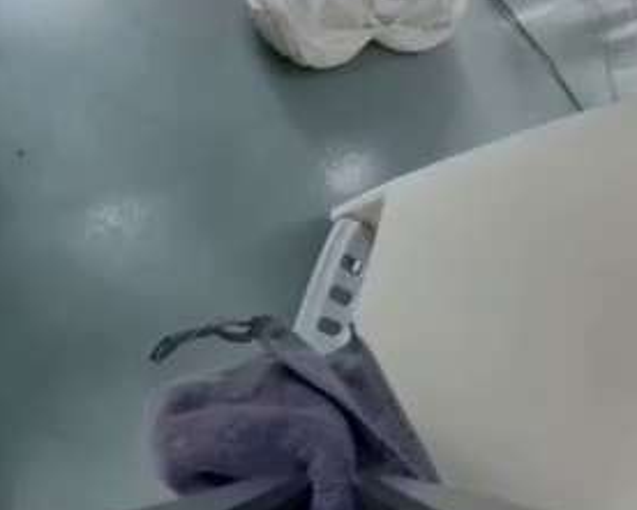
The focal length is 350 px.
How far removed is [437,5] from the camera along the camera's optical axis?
0.973ft

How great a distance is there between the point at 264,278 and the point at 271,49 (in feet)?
0.669

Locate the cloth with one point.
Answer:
[278, 430]

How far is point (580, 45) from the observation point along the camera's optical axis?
77.3 cm

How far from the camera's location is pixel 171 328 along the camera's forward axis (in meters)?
0.233

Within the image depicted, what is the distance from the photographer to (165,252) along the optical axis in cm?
23.8

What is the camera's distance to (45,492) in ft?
0.557

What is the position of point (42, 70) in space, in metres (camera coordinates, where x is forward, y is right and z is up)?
(0.204, -0.198, 0.139)

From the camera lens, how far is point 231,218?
0.265 meters

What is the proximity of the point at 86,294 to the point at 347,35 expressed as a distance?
0.957 feet

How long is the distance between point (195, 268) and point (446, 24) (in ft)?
1.170

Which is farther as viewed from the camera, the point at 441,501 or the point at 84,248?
the point at 84,248

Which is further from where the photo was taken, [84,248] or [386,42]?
[386,42]

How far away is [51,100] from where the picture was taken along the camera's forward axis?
0.207 metres

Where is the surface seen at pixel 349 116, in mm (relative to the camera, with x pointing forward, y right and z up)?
(329, 29, 134)

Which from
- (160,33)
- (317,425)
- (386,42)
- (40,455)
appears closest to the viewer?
(317,425)

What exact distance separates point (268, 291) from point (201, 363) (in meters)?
0.075

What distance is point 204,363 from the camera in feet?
0.784
